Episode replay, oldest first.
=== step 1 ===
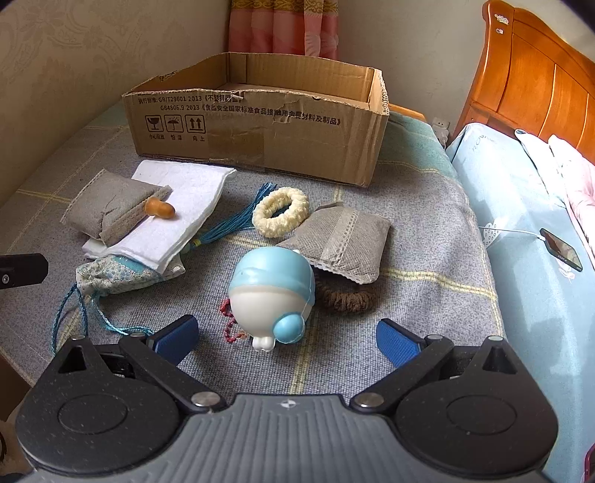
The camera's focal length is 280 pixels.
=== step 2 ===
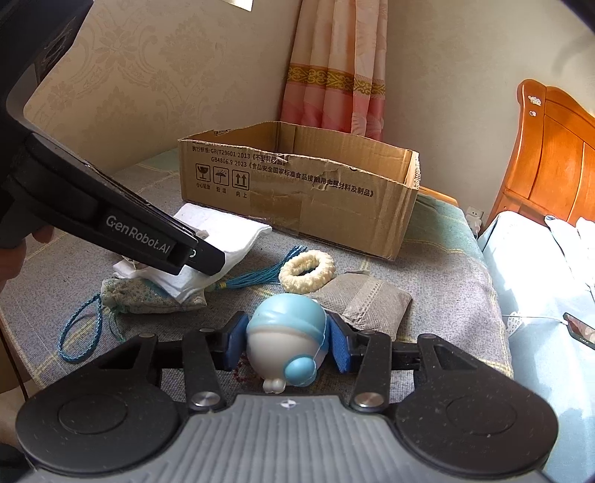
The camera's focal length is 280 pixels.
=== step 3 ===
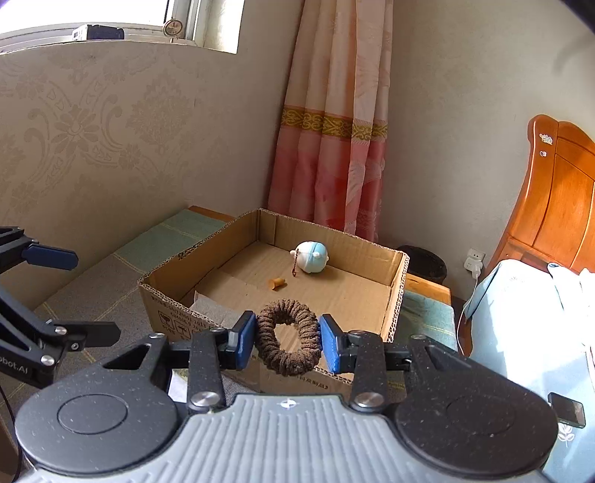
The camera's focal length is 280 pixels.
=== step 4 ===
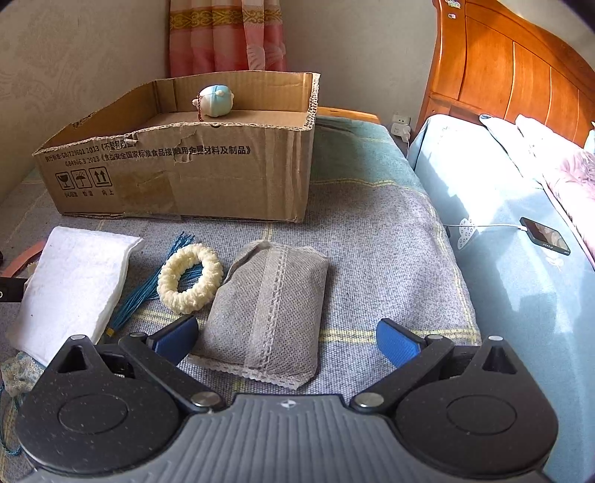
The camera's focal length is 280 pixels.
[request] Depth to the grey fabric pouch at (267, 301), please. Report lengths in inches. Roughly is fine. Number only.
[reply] 5
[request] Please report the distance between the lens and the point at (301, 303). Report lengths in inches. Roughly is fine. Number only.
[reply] 6
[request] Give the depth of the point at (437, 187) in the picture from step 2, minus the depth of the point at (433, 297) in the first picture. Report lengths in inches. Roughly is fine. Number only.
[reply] 37
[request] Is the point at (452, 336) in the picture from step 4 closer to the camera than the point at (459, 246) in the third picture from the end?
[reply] yes
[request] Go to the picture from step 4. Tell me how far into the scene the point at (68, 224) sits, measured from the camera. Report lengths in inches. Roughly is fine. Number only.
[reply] 8
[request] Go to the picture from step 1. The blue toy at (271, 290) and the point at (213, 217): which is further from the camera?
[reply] point at (213, 217)
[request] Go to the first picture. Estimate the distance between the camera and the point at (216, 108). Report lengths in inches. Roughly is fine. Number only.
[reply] 8
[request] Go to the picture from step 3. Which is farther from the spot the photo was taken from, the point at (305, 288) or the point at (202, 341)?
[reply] point at (305, 288)
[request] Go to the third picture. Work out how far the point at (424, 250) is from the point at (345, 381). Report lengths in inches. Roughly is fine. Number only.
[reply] 44
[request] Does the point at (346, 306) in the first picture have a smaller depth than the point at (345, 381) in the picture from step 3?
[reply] yes
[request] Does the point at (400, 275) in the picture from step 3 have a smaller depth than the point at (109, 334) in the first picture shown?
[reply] no
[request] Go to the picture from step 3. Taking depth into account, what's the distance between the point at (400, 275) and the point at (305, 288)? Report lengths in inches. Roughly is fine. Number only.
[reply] 5
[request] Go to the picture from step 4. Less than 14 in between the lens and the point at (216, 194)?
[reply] yes
